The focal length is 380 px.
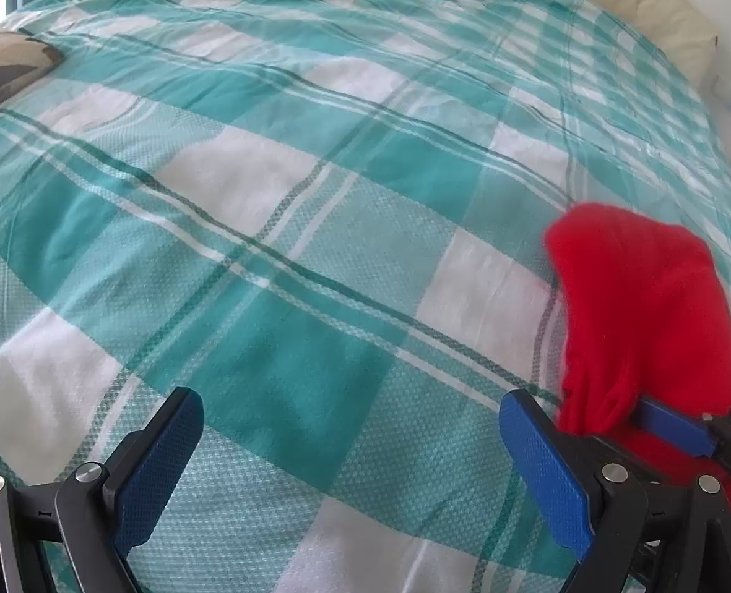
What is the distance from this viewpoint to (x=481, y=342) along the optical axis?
0.629 feet

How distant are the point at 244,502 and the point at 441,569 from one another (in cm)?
8.2

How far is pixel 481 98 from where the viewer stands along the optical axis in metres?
0.346

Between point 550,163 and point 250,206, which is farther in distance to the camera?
point 550,163

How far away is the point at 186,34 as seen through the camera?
0.326 meters

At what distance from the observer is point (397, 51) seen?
0.383 meters

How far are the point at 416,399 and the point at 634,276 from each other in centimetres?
17.0

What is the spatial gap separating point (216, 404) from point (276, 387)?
26 millimetres

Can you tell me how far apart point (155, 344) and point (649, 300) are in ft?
0.922

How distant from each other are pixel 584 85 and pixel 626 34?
0.675 meters

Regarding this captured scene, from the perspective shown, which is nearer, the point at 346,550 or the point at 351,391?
the point at 346,550

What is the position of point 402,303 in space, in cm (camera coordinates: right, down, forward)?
(1.9, 0.3, 19.2)

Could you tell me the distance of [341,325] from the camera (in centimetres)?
17.6

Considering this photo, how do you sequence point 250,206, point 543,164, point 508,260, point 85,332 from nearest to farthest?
1. point 85,332
2. point 250,206
3. point 508,260
4. point 543,164

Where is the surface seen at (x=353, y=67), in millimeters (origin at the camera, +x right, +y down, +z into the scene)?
(-9, -220, 319)

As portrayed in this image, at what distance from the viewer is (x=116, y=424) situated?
123mm

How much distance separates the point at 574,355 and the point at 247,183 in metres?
0.213

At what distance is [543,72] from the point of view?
579 millimetres

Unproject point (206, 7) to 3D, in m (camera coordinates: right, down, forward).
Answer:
(-0.225, -0.416, 0.398)

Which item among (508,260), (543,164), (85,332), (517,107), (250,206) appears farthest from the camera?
(517,107)

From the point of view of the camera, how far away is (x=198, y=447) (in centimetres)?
12.7

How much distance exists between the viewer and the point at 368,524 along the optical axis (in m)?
0.127

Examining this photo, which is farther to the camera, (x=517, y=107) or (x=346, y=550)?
(x=517, y=107)
